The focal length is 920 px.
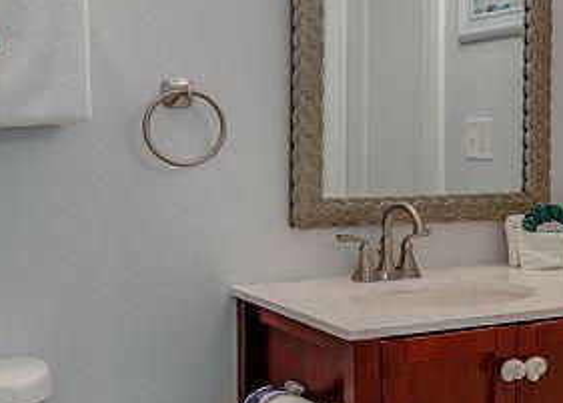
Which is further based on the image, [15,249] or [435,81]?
[435,81]

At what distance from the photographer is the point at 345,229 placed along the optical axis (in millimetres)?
2097

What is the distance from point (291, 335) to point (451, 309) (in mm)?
317

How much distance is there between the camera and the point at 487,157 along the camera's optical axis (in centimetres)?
226

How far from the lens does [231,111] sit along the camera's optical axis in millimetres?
1966

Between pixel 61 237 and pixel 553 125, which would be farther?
pixel 553 125

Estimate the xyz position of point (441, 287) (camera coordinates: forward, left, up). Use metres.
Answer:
(1.99, -0.35, -0.19)

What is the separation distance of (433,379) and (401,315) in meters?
0.12

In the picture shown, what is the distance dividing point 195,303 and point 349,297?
34 centimetres

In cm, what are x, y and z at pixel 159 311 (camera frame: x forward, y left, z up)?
(192, 25, -23)

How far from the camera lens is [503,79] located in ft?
7.44

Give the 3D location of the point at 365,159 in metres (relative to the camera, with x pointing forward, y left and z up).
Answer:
(2.09, -0.19, 0.10)

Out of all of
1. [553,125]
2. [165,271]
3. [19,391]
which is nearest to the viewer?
[19,391]

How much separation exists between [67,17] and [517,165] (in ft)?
3.91

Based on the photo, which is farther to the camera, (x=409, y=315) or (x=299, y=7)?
(x=299, y=7)

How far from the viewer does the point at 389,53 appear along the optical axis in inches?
82.6

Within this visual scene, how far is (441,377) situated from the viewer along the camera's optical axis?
1.61m

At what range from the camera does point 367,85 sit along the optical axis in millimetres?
2078

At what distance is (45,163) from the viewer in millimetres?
1807

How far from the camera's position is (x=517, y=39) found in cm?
228

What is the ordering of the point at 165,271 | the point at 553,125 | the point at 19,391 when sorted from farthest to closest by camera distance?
the point at 553,125, the point at 165,271, the point at 19,391

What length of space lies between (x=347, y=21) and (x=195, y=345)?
79 centimetres

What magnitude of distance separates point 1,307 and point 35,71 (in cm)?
46
